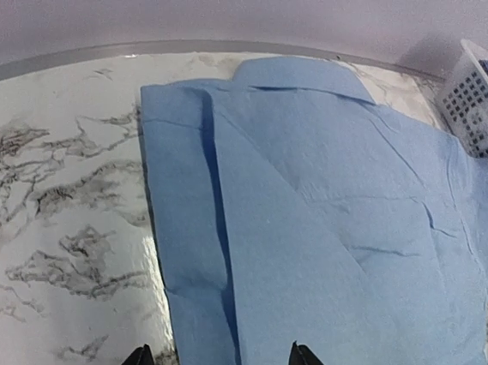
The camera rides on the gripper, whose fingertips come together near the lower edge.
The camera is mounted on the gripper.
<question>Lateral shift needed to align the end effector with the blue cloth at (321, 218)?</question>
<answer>right 7.4cm</answer>
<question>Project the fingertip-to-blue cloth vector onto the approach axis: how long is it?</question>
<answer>roughly 12.1cm</answer>
